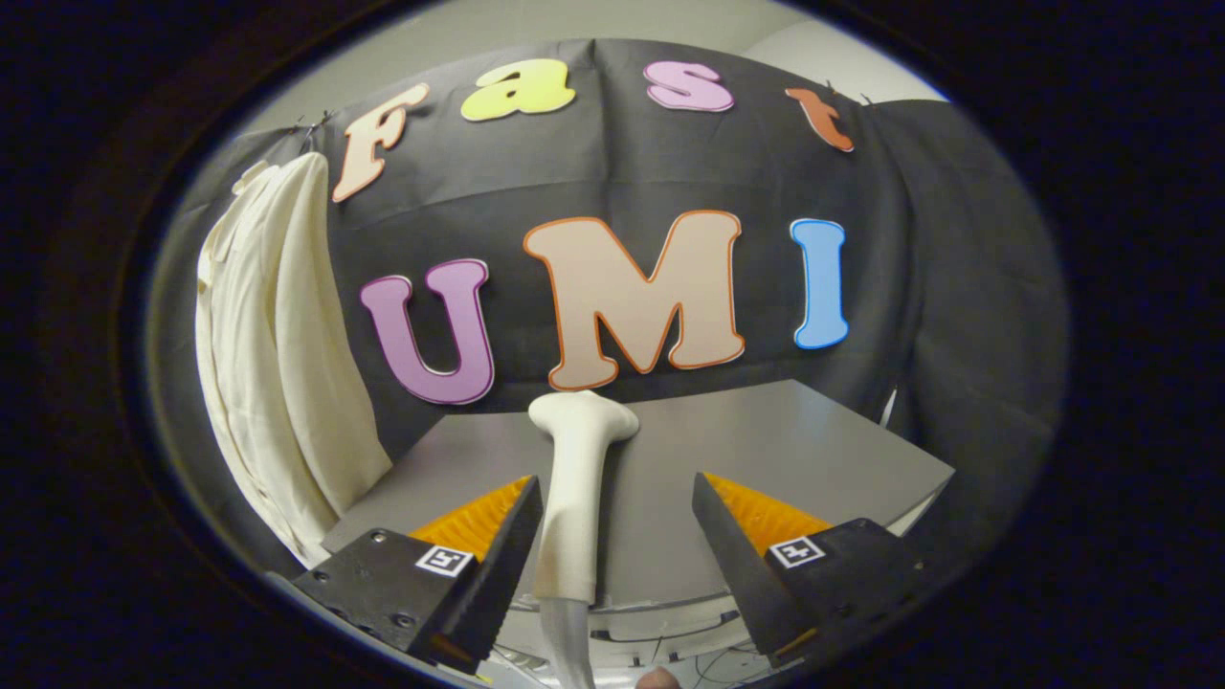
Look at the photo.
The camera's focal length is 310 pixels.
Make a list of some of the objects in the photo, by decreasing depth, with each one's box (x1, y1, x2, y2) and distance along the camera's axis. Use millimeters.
1. blue letter I: [791, 219, 849, 349], 544 mm
2. beige letter M: [523, 211, 745, 390], 489 mm
3. purple letter U: [360, 259, 494, 405], 472 mm

